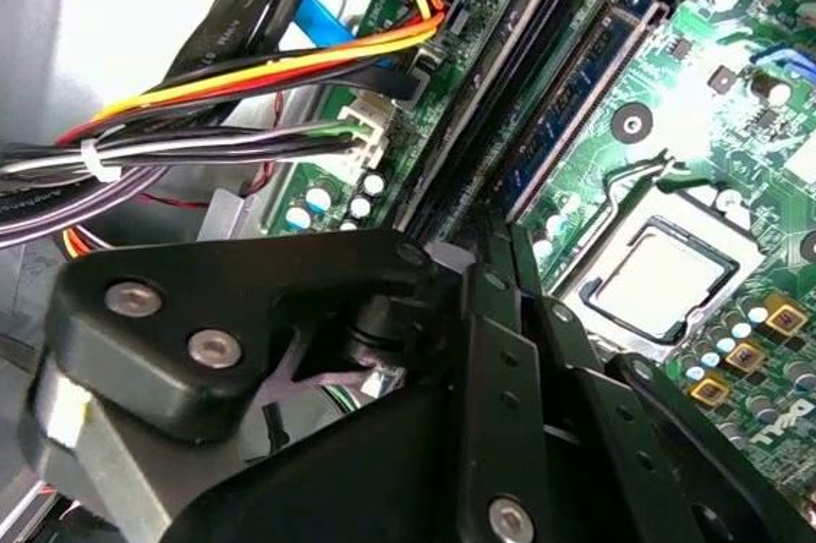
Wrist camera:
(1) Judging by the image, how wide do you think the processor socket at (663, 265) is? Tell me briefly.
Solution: The breadth of the processor socket at (663, 265) is about 5.5 centimeters.
